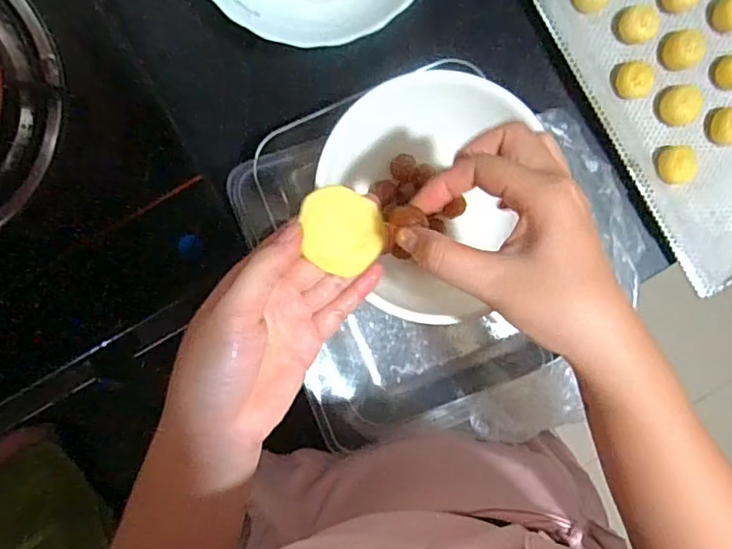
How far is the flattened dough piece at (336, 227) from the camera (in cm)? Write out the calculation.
Endpoints: (342, 186), (342, 279)
True size ~ 5.3 cm
Size in pixels = 279 - 186 = 93 px
Focal length ~ 550 px
Depth = focal length * true size / size in pixels = 550 * 5.3 / 93 = 31.3 cm
